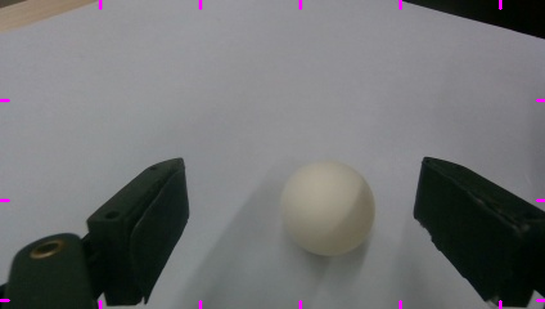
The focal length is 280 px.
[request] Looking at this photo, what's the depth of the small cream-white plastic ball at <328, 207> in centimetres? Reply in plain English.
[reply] Estimated at 10.5 centimetres.
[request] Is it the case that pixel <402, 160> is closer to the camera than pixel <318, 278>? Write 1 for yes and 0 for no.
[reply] 0
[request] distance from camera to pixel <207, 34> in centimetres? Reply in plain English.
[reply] The depth is 24.4 centimetres.
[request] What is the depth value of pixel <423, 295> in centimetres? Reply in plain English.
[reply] About 12.1 centimetres.
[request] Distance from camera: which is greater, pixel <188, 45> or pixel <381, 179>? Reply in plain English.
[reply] Pixel <188, 45> is more distant.
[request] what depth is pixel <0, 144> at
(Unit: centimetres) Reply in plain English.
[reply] Somewhere near 15.8 centimetres.
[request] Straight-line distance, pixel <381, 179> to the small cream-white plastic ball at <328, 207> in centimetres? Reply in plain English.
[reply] I get 6.6 centimetres.
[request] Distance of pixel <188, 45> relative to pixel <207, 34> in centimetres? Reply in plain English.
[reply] Somewhere around 2.4 centimetres.
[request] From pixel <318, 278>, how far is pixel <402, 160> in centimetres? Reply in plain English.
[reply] Just about 9.0 centimetres.
